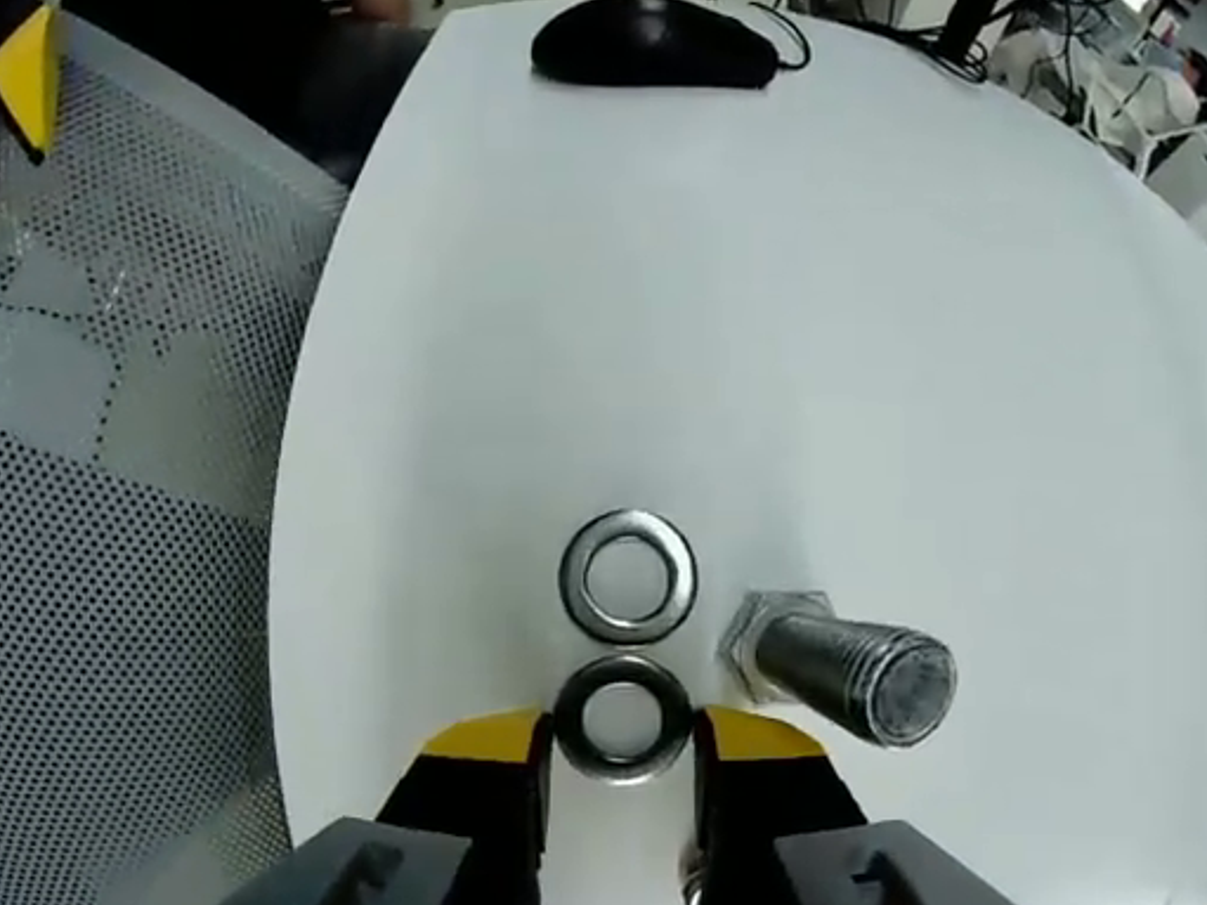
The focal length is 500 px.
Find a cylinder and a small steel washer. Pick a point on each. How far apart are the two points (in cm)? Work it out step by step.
Cylinder: pixel (877, 679), depth ≈ 6.1 cm
Small steel washer: pixel (650, 530), depth ≈ 13.1 cm
Offset across the image ≈ 3.2 cm
Depth offset = 13.1 − 6.1 = 7.0 cm
Distance = √(offset across the image² + depth offset²) = √(3.2² + 7.0²) = 7.7 cm
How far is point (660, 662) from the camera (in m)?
0.126
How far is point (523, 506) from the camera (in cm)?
13.5
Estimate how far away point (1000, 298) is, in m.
0.143
